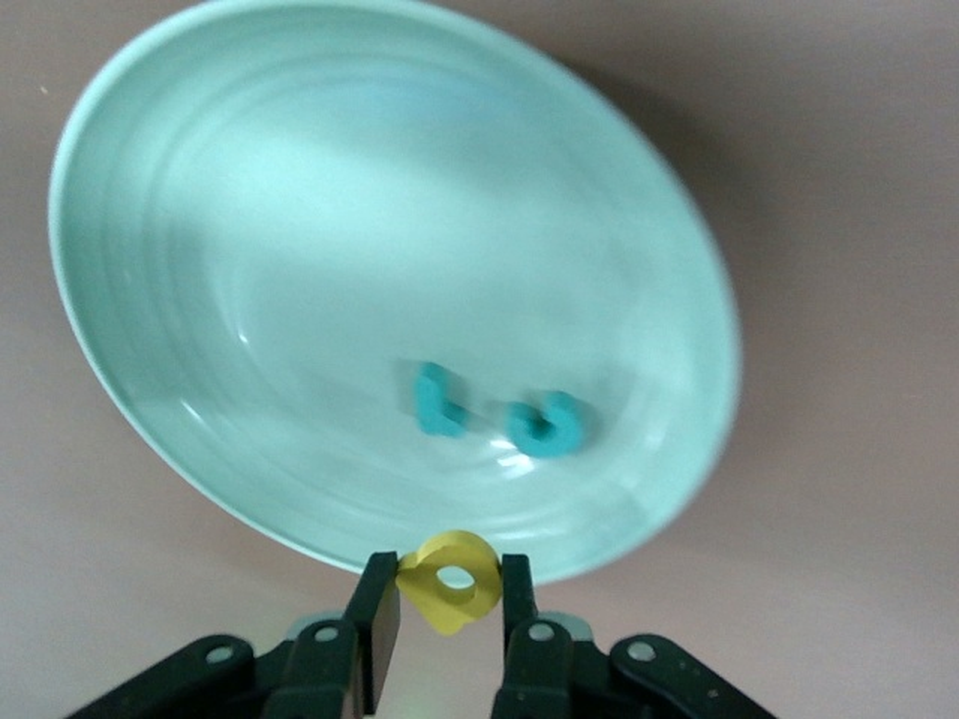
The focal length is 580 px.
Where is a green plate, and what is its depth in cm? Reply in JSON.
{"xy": [180, 450], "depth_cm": 21.4}
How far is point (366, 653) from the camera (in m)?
0.124
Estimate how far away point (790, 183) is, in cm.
14.3
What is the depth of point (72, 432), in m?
0.260
